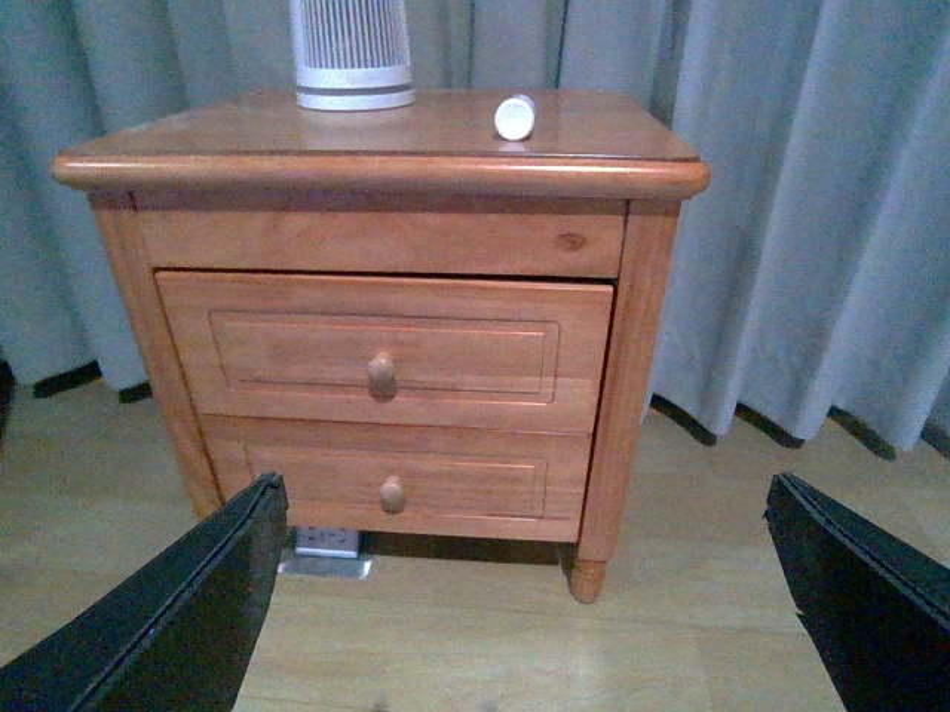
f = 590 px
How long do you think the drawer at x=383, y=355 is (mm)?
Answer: I'd say 380 mm.
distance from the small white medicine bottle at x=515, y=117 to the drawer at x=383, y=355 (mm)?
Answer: Around 223 mm, point to point.
